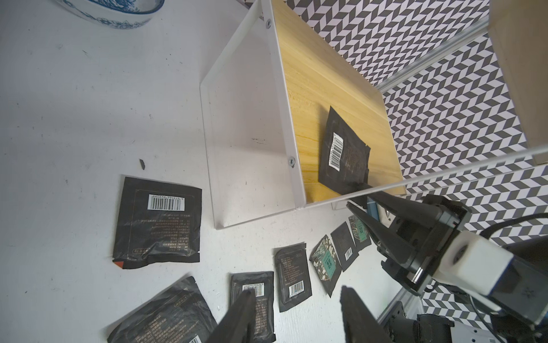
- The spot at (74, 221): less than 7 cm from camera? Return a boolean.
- False
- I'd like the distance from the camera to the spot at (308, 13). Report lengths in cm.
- About 46.1 cm
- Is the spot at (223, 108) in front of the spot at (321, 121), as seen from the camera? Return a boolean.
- False
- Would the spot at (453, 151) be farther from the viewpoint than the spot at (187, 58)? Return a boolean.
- True
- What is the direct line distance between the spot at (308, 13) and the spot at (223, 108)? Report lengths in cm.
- About 34.1 cm
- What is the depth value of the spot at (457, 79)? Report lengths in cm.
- About 65.7 cm
